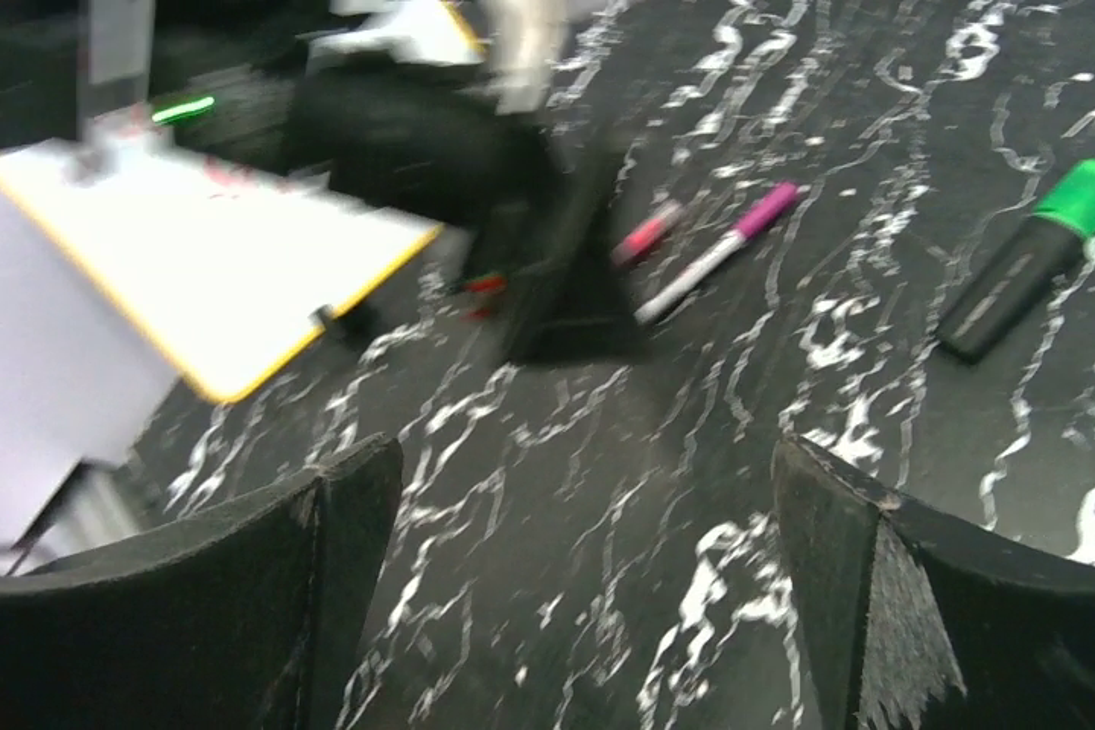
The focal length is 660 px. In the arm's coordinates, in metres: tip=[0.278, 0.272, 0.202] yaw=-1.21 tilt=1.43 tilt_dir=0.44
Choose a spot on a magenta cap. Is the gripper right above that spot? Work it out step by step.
Magenta cap: pixel (780, 198)
Where the gripper would land: (795, 598)
Error right in the image ≈ 0.028 m, after correcting for the viewing angle (in raw pixels, the point is left of the landing spot)
Error up in the image ≈ 0.216 m
Image right, in the arm's axes = (cos(yaw), sin(yaw)) = (cos(-1.21), sin(-1.21)) = (0.353, -0.936)
Image up, in the arm's axes = (-sin(yaw), cos(yaw)) = (0.936, 0.353)
Move = error right × image right + error up × image up = 0.028 × (0.353, -0.936) + 0.216 × (0.936, 0.353) = (0.212, 0.050) m
Goal = tip + move = (0.278, 0.272) + (0.212, 0.050) = (0.490, 0.322) m
Distance to move = √(0.212² + 0.050²) = 0.218 m
Lined up (within 0.02 m)? 0.218 ≥ 0.02, so no
